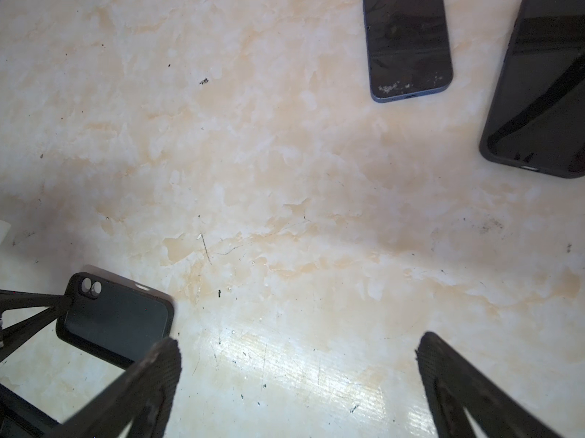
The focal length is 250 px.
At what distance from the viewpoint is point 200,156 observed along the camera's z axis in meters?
0.289

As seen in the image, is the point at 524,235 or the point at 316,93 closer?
the point at 524,235

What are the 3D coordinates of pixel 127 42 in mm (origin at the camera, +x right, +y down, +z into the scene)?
(-240, -240, 352)

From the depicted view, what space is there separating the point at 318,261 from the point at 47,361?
0.367 metres

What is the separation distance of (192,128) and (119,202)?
13.2 centimetres

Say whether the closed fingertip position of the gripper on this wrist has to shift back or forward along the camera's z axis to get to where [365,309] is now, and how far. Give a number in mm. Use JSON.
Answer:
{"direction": "forward", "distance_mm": 121}

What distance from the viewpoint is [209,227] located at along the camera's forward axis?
0.901ft

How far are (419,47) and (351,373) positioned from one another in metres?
0.282

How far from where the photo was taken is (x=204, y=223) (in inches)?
10.90

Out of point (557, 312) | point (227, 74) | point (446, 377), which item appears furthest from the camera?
point (227, 74)

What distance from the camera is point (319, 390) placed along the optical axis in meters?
0.221

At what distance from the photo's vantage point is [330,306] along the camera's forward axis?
0.226 meters

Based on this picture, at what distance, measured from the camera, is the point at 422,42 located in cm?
22.0

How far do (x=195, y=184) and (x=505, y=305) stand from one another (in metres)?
0.309

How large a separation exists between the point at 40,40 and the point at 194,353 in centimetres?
56.0

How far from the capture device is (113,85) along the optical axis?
34.9 cm

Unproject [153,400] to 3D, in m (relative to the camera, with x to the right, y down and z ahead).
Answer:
(-0.045, 0.056, 0.084)

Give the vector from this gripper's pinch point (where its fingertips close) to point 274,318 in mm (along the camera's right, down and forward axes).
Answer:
(-18, 42, 144)

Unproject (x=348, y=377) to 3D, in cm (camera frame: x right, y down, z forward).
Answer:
(4.8, 12.6, 21.5)

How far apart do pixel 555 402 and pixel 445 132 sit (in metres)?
0.201

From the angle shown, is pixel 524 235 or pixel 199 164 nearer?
pixel 524 235

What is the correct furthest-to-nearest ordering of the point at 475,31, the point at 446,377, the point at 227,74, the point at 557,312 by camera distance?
the point at 227,74
the point at 475,31
the point at 557,312
the point at 446,377

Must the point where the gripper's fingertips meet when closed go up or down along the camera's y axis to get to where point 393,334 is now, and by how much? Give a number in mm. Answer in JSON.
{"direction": "down", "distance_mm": 44}

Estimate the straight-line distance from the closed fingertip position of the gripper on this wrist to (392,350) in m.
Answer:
0.149

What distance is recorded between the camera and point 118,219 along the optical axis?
316 millimetres

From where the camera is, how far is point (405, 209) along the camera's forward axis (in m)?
0.216

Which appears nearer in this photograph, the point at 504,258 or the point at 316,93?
the point at 504,258
